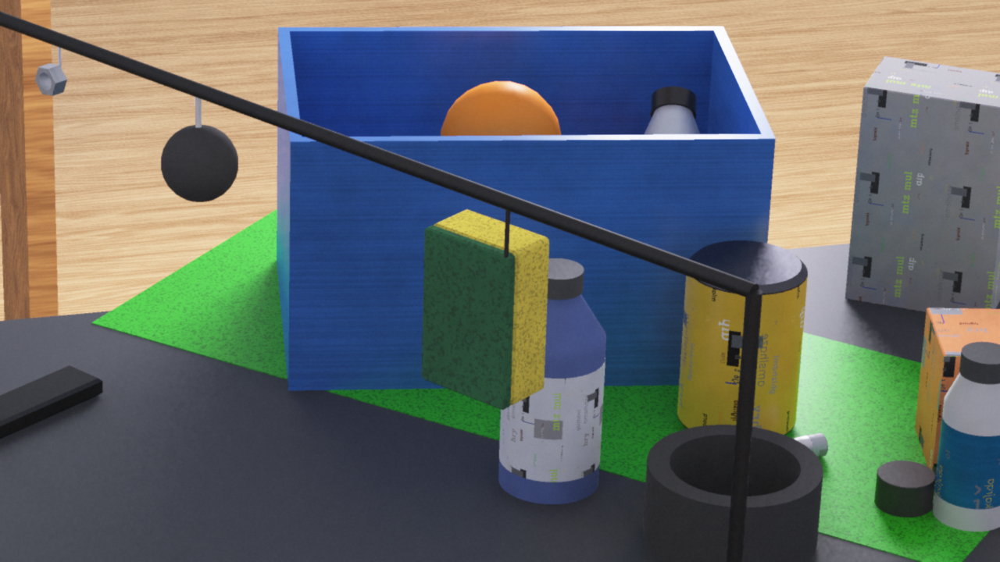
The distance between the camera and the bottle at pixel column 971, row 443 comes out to 188 cm.
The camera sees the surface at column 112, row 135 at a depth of 446 cm.
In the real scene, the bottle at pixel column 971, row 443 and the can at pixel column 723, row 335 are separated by 17 cm, point to point.
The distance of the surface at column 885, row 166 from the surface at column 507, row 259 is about 56 cm.
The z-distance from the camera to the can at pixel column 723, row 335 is 195 cm.
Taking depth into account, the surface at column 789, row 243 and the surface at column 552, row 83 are 206 cm apart.
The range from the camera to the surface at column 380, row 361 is 203 cm.
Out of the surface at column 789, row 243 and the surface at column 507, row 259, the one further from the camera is the surface at column 789, row 243.
